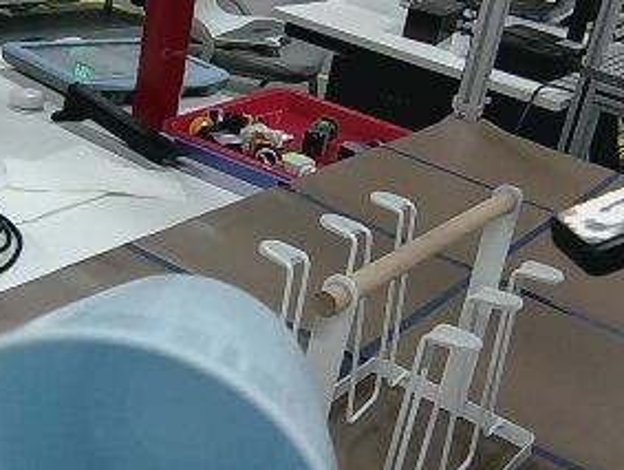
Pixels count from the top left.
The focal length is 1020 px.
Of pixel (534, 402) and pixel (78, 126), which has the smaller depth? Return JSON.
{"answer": "pixel (534, 402)"}
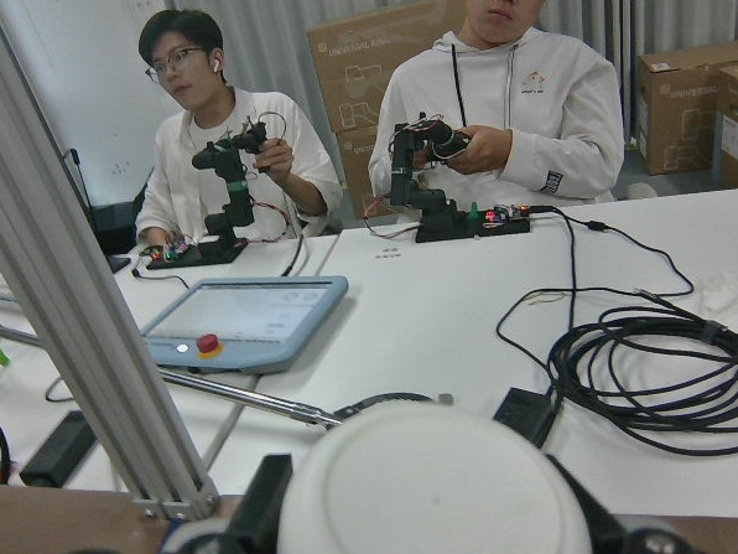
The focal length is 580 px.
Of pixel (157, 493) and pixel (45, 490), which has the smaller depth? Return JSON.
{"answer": "pixel (157, 493)"}
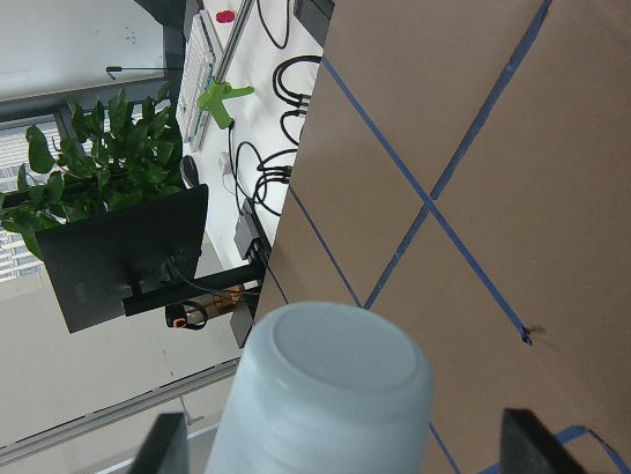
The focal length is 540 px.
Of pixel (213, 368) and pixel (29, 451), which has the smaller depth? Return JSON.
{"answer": "pixel (29, 451)"}
